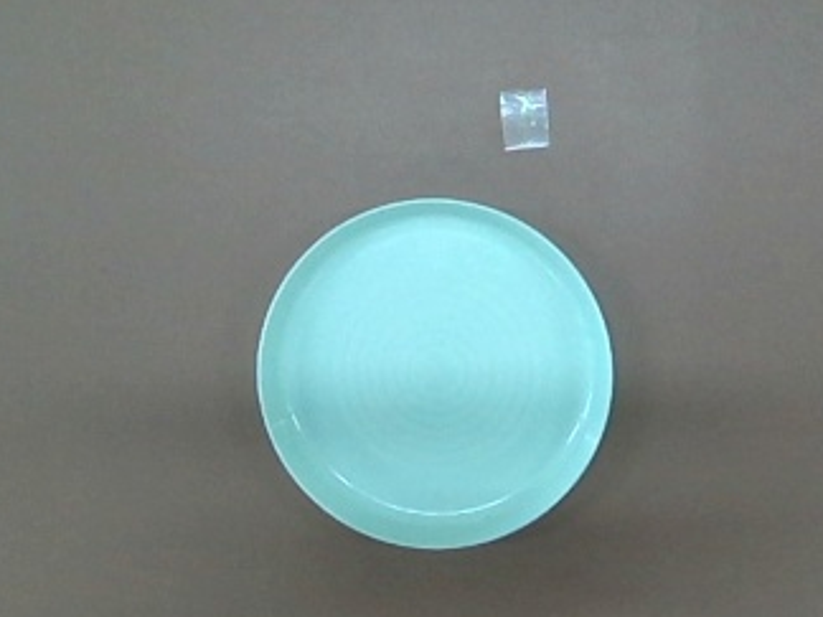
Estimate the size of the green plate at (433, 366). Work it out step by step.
True size ≈ 18.4 cm
Edge pixels: (257, 374), (610, 374)
Size in the image = 610 − 257 = 353 px
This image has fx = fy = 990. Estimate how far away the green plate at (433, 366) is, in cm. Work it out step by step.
Depth = focal length × true size / size in the image = 990 × 18.4 / 353 = 51.6 cm
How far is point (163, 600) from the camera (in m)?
0.54
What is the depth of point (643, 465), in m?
0.53
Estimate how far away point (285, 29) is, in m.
0.50
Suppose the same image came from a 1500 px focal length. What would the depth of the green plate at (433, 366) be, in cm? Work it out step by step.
Depth = focal length × true size / size in the image = 1500 × 18.4 / 353 = 78.2 cm
